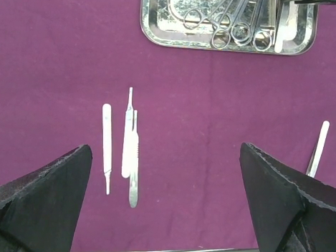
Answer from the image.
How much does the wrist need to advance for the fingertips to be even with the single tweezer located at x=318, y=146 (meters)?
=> 0.142 meters ahead.
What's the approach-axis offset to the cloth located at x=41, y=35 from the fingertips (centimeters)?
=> 22.7 centimeters more.
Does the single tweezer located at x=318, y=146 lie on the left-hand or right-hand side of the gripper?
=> Right.
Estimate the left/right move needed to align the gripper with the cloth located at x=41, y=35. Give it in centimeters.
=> From here, 17.4 centimeters to the left.
